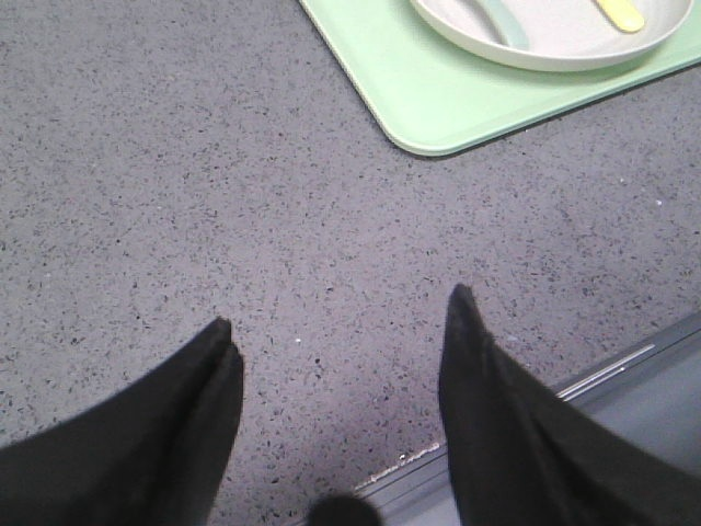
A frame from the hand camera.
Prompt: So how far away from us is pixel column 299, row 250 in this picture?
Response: 12 inches

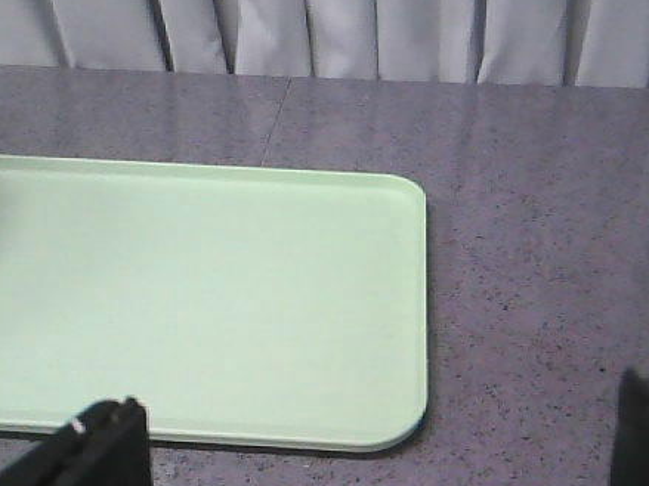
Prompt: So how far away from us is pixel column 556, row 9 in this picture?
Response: 27 inches

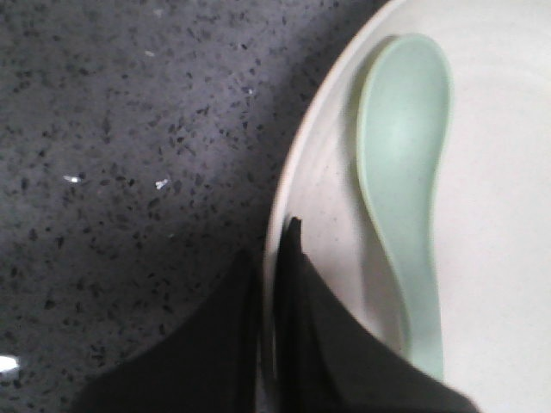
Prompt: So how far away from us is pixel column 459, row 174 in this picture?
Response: 7 inches

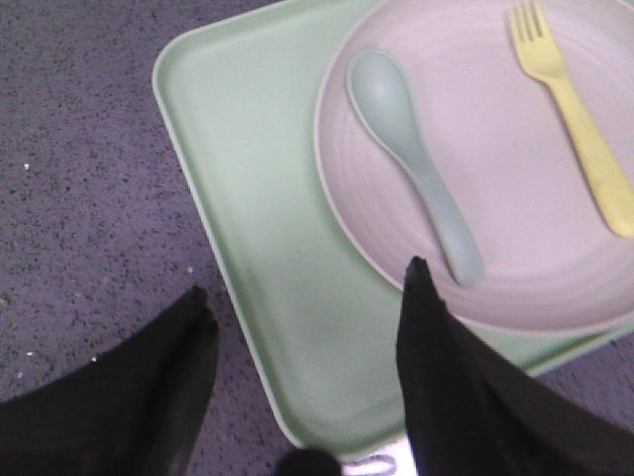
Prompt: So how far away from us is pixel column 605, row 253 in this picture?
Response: 11 inches

